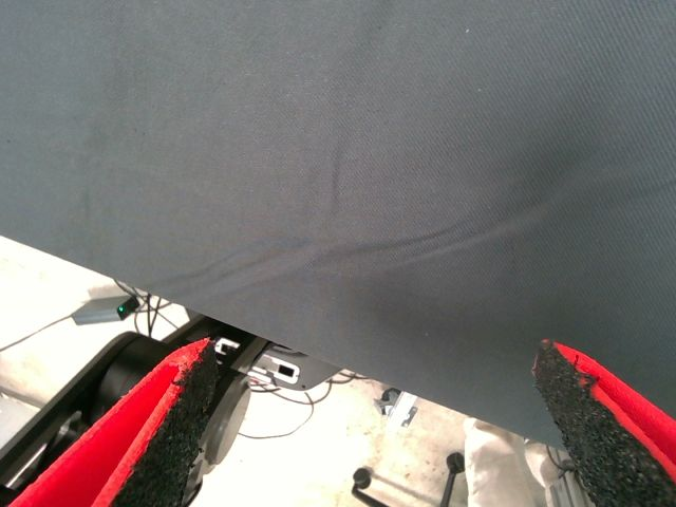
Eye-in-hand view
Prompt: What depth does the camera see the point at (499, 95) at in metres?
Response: 0.137 m

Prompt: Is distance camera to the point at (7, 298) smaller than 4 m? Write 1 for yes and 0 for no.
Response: 1

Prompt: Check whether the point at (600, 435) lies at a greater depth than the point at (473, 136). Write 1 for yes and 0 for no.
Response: 0

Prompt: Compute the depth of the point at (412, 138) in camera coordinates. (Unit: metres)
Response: 0.150 m

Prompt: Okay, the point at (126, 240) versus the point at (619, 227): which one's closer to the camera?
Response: The point at (619, 227)

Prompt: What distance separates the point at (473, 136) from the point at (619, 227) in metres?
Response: 0.061 m

